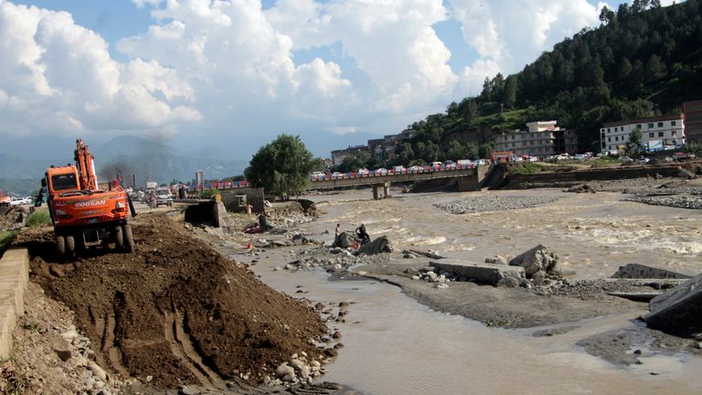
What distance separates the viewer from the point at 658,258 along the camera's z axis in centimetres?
2248

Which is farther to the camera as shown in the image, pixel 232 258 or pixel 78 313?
pixel 232 258

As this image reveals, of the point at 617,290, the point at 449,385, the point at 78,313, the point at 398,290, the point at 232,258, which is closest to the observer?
the point at 449,385

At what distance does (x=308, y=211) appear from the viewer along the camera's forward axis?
207 ft

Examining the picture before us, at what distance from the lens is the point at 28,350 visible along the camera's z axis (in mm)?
8516

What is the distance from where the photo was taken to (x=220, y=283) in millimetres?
12734

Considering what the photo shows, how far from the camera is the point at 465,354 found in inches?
458

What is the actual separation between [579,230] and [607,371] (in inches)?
982

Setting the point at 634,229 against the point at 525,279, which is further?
the point at 634,229

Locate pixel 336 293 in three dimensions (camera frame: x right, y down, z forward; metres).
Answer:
(-0.44, 2.94, 18.33)

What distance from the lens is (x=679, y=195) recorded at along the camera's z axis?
53562 mm

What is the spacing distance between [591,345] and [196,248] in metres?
10.7

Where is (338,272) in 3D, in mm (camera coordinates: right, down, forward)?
(-450, 2751, 21734)

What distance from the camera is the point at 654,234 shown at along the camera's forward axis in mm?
29812

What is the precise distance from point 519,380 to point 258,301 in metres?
5.74

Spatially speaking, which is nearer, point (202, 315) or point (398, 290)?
point (202, 315)

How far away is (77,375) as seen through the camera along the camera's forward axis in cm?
871

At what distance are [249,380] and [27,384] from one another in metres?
3.51

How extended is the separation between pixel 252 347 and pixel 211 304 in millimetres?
1928

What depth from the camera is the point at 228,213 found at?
165 ft

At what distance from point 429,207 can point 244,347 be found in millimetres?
58981

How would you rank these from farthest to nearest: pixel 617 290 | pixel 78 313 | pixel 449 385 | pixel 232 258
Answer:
pixel 232 258
pixel 617 290
pixel 78 313
pixel 449 385

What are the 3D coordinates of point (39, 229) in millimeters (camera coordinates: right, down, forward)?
(-11583, 1208, 22172)
